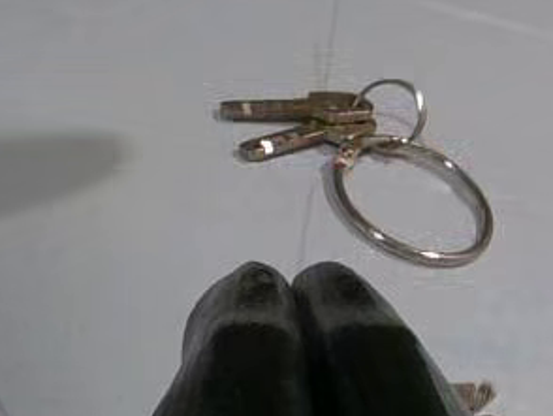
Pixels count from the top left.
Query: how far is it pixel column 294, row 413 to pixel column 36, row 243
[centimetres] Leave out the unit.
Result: 10.0
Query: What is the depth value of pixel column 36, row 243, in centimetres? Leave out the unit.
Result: 15.1
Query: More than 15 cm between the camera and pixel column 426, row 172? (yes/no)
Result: yes
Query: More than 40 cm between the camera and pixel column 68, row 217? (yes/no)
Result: no
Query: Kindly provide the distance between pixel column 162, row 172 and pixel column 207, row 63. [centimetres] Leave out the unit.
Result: 5.0
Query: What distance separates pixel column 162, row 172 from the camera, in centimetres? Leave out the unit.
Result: 17.4
